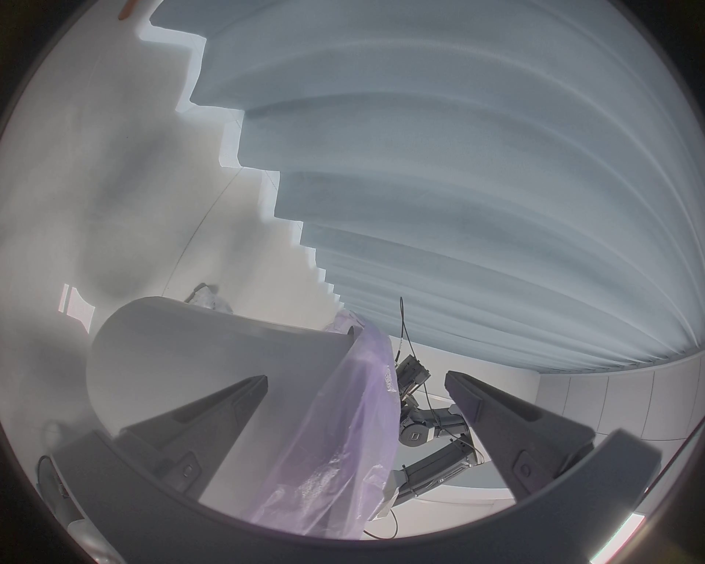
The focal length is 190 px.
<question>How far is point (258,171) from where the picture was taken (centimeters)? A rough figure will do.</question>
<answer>About 47cm from the camera.</answer>
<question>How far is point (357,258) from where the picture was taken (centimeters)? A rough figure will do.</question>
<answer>About 68cm from the camera.</answer>
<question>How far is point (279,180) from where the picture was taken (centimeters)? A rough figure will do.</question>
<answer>About 51cm from the camera.</answer>
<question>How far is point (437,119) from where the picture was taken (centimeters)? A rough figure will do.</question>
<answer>About 22cm from the camera.</answer>
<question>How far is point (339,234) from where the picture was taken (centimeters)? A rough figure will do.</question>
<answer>About 67cm from the camera.</answer>
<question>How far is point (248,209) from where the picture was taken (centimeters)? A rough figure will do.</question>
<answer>About 48cm from the camera.</answer>
